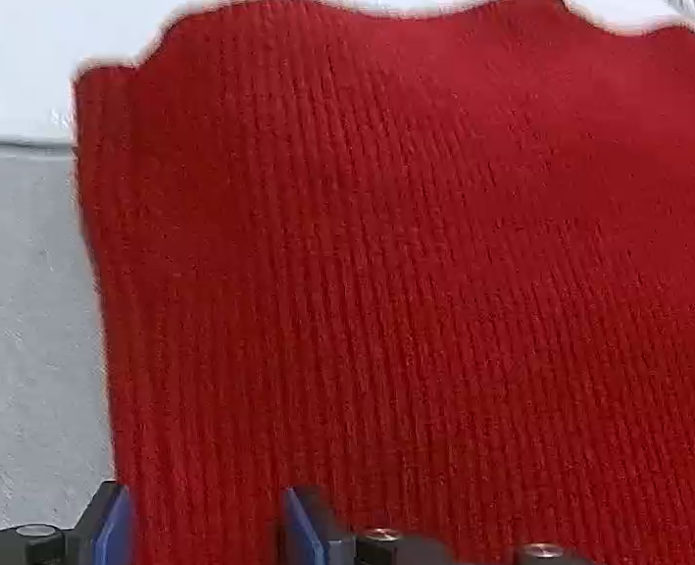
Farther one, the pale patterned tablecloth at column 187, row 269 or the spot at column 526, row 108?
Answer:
I don't see the pale patterned tablecloth anywhere in the frame.
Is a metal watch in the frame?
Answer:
Nope
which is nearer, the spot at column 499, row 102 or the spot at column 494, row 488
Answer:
The spot at column 494, row 488
